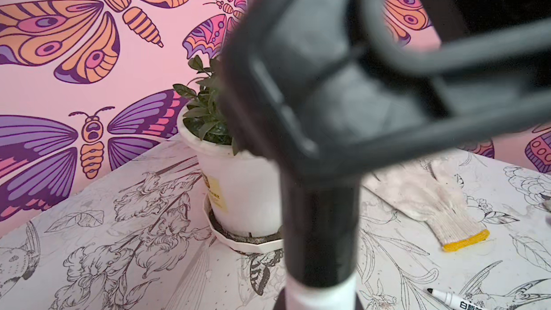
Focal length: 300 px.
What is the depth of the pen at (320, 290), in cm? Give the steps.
True size ≈ 1.4 cm
Edges: (285, 290), (356, 290)
Size in the image = 356 - 285 = 71 px
Depth = focal length · true size / size in the image = 300 · 1.4 / 71 = 5.9 cm
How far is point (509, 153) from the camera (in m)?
0.567
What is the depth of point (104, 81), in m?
0.460
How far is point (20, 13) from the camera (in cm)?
36.1
